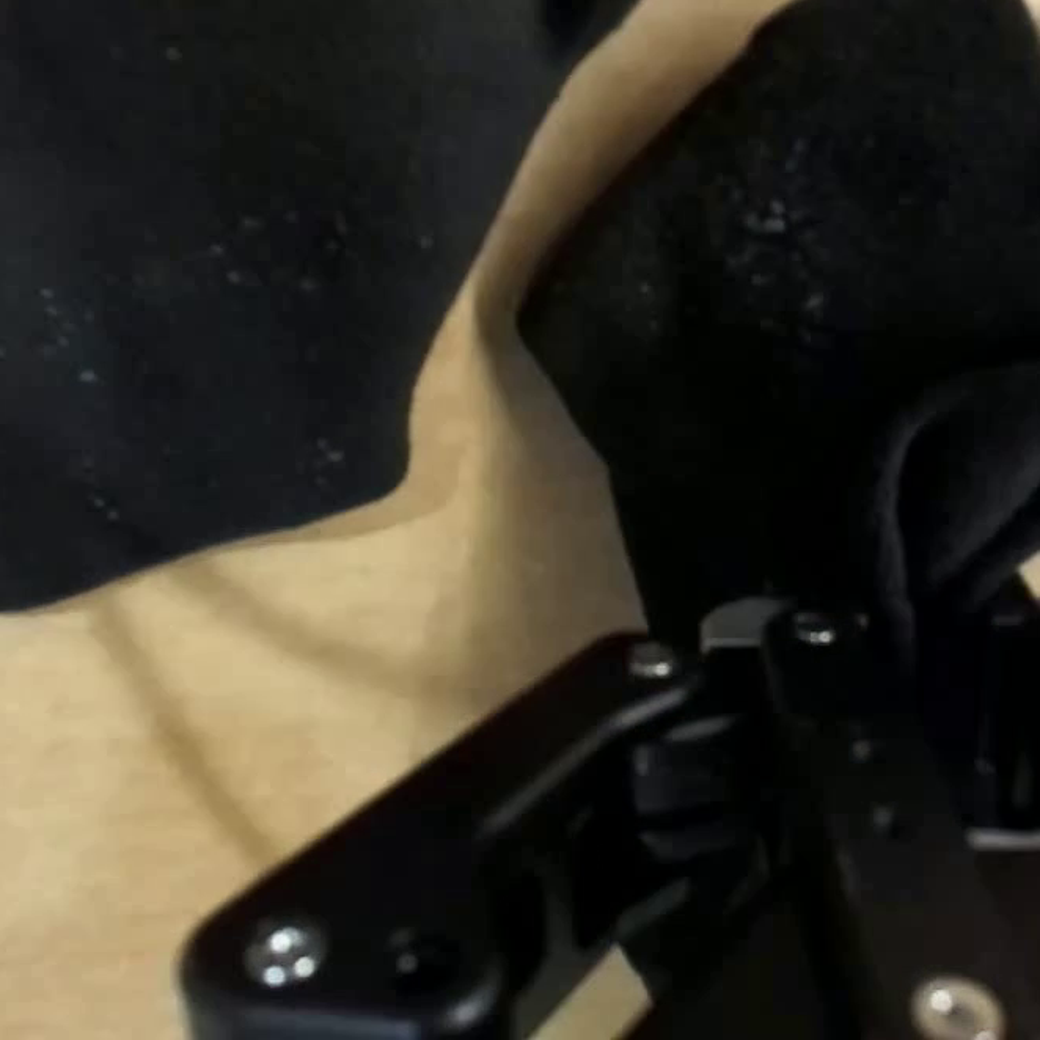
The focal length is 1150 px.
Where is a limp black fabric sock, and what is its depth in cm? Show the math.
Position in the image: (864, 354)
Opposite edges: (723, 77), (984, 602)
Apparent span = sqrt((984 - 723)^2 + (602 - 77)^2) = 586 px
True span ≈ 7.1 cm
Depth = focal length * true span / apparent span = 1150 * 7.1 / 586 = 13.9 cm
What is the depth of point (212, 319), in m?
0.147
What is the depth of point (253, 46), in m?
0.131
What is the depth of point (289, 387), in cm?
15.0
